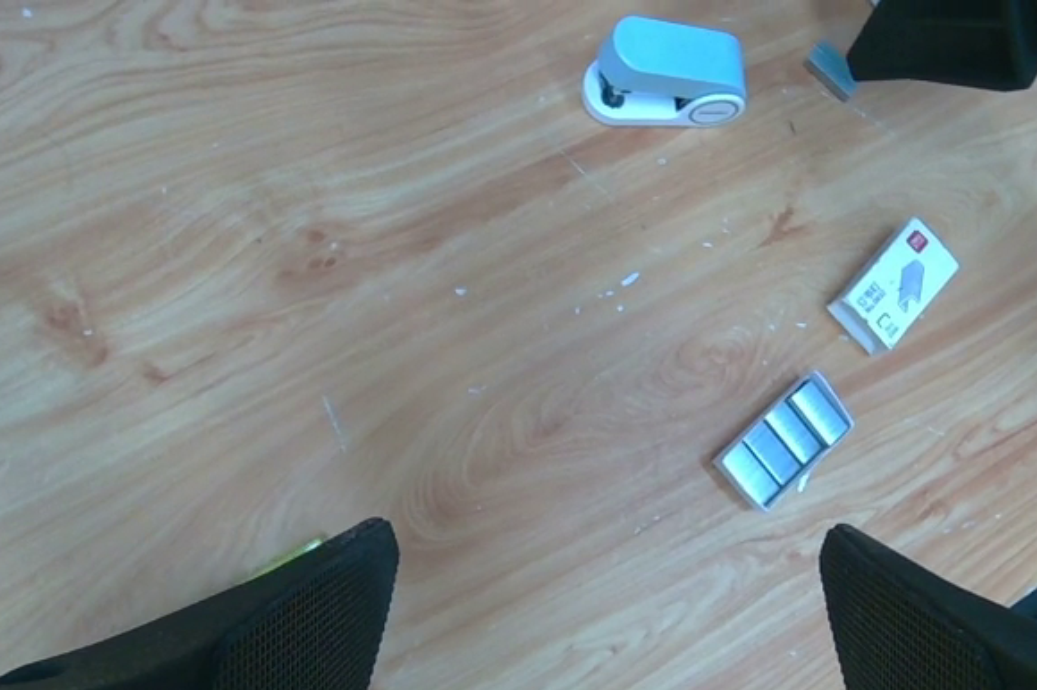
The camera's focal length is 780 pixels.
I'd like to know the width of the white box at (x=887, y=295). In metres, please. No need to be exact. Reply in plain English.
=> The width of the white box at (x=887, y=295) is 0.03 metres.
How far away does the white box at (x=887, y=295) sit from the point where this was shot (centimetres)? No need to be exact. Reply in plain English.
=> From the lens, the white box at (x=887, y=295) is about 33 centimetres away.
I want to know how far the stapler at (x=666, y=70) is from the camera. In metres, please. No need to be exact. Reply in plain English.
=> The z-distance from the camera to the stapler at (x=666, y=70) is 0.29 metres.
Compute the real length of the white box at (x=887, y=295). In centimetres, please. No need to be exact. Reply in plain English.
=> Taking its longest dimension, the white box at (x=887, y=295) measures about 6 centimetres.
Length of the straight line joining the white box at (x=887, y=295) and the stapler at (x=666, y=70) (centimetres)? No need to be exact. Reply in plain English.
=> The distance from the white box at (x=887, y=295) to the stapler at (x=666, y=70) is 13 centimetres.
